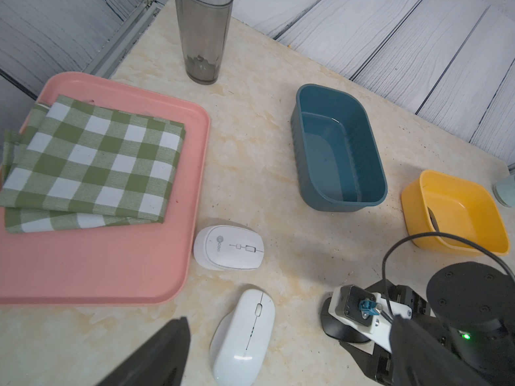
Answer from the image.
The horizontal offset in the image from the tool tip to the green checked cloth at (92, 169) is 240 mm left.
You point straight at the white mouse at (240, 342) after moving 50 mm left and 177 mm down.
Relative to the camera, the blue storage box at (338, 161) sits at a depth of 470 mm.
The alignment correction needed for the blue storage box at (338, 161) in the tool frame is 122 mm right and 61 mm down.
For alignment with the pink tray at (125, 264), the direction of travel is left.
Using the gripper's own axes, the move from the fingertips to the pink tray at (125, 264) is 193 mm left, 105 mm down and 147 mm forward.
